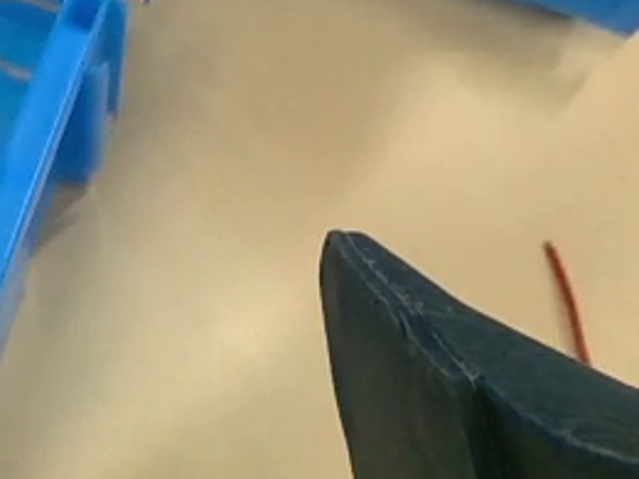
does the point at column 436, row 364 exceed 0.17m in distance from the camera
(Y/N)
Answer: N
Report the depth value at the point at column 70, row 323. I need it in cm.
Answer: about 31.8cm
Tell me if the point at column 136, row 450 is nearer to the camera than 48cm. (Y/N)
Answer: Y
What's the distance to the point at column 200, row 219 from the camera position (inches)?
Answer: about 13.4in
